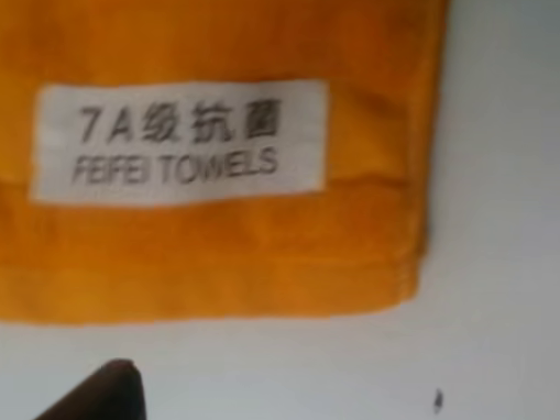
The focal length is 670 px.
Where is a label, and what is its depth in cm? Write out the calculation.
Pixel: (182, 143)
Opposite edges: (34, 146), (325, 140)
Apparent size = sqrt((325 - 34)**2 + (146 - 140)**2) = 291 px
Physical size ~ 8.2 cm
Distance = focal length * physical size / apparent size = 670 * 8.2 / 291 = 18.9 cm
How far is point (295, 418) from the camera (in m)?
0.203
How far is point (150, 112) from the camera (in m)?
0.188
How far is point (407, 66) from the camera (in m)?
0.189
